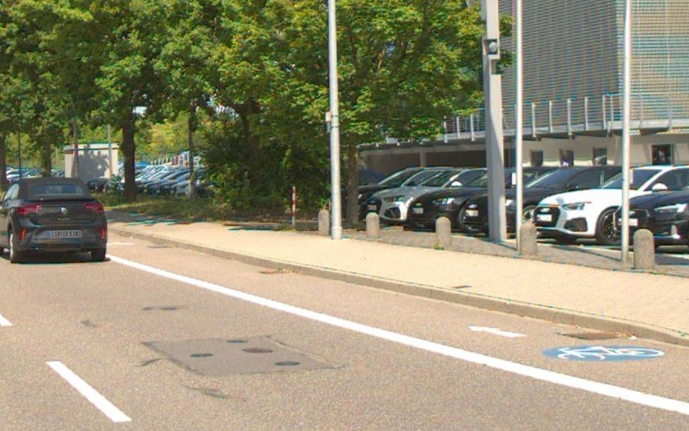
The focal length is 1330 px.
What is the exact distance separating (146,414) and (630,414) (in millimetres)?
3076

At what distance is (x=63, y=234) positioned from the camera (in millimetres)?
23304

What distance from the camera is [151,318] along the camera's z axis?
14820 mm

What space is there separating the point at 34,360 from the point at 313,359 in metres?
2.41

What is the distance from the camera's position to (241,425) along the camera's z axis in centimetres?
831

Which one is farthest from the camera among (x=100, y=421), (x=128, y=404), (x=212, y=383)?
(x=212, y=383)

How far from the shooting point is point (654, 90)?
52901mm

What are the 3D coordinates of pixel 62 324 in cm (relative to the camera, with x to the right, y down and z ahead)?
(-306, 113, 1430)

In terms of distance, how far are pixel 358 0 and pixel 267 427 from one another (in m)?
22.9

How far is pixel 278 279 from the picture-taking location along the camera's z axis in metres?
20.0

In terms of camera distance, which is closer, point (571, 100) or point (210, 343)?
point (210, 343)

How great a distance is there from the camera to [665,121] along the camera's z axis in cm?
5117

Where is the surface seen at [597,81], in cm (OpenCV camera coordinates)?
(1000, -507, 5381)

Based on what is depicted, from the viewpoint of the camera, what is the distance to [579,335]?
12.6 meters

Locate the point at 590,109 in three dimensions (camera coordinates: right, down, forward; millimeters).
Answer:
(9803, -4088, 54303)

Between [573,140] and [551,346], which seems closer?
[551,346]

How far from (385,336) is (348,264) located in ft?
26.3

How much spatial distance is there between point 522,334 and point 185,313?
432 cm

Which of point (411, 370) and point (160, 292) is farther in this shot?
point (160, 292)

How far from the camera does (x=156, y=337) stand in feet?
42.7

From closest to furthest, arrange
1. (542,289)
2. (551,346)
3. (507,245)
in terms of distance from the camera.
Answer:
1. (551,346)
2. (542,289)
3. (507,245)

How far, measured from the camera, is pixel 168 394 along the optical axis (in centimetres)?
949

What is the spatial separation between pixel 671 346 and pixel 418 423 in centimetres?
404
